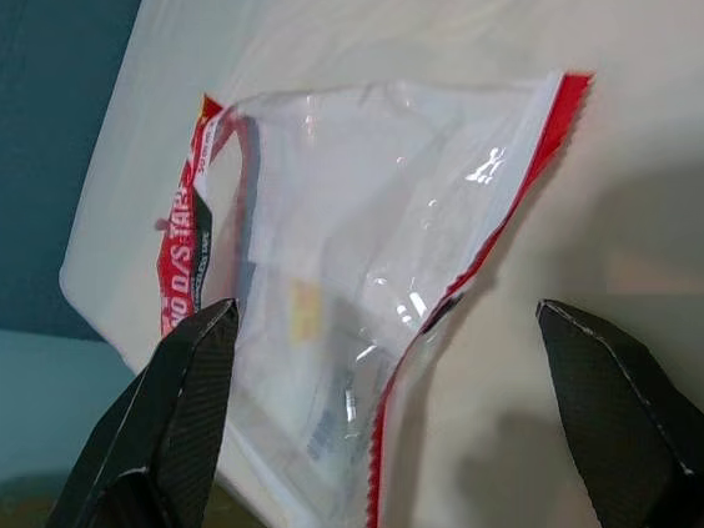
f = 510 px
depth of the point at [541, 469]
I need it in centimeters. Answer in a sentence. The camera is separated from the point at [541, 469] by 9.4cm.
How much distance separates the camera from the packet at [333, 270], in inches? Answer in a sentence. The estimated depth of the packet at [333, 270] from the camera is 5.1in.
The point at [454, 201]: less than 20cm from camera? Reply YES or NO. YES
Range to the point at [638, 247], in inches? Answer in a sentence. Relative to the camera, the point at [638, 247] sits at a depth of 3.5in.
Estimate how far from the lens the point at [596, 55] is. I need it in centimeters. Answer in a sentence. The point at [596, 55] is at a depth of 9.6cm.
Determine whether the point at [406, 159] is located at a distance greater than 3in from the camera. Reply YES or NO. YES
